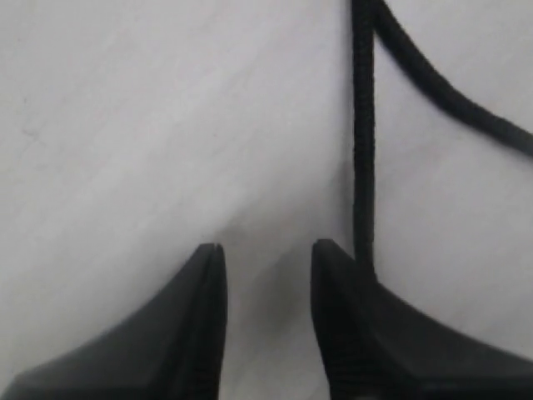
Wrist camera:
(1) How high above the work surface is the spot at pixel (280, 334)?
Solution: Around 0.0 centimetres.
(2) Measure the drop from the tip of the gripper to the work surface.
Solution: Around 2.5 centimetres.
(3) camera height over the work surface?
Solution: Around 14.1 centimetres.
